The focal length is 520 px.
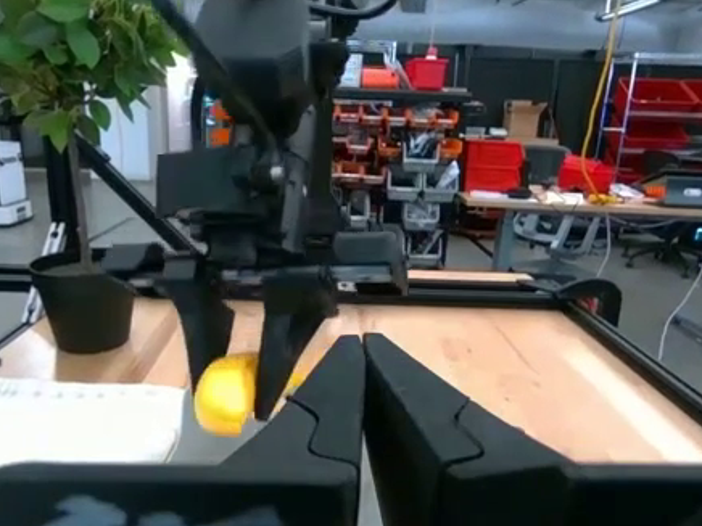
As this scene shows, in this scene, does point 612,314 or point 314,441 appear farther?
point 612,314

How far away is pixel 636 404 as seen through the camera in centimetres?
56.3

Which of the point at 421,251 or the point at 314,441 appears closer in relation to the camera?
the point at 314,441

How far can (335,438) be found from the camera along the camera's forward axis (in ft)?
0.20

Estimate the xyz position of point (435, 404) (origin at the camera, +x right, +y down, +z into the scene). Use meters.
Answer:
(0.011, 0.020, 0.073)

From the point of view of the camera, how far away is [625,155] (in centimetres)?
438.6

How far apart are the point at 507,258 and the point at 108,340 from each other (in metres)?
2.90

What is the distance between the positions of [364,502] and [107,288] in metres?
0.38

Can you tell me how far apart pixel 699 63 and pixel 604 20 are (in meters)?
0.95

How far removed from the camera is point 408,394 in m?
0.08

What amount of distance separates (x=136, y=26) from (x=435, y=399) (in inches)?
20.78

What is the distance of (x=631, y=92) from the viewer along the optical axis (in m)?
4.50

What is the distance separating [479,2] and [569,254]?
8.444ft

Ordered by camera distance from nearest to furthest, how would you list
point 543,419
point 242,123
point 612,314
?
point 242,123, point 543,419, point 612,314

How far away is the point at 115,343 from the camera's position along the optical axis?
59.8 centimetres

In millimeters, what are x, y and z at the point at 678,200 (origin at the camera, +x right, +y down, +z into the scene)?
(1671, -322, 2792)

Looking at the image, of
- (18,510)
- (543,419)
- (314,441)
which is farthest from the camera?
(543,419)

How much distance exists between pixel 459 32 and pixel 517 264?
2510 mm

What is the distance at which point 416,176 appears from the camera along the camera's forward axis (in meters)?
2.60

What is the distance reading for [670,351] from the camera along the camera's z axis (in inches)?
120.66

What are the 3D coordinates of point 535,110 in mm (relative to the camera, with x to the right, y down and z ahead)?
(1580, -1322, 4624)

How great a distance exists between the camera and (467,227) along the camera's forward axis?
3991 mm

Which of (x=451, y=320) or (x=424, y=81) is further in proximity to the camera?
(x=424, y=81)
